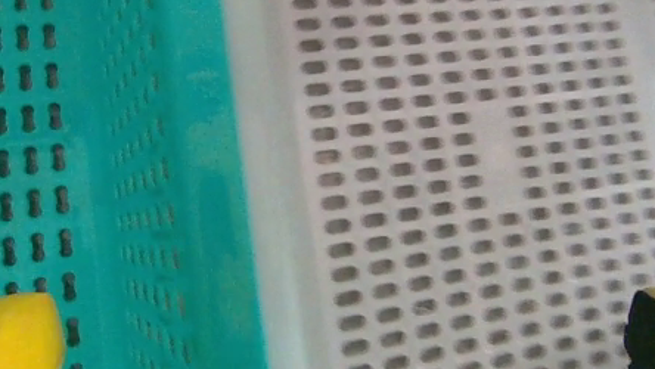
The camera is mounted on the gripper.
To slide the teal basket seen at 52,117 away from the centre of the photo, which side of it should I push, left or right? right
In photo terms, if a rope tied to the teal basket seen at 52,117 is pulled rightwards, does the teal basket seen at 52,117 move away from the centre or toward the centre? toward the centre
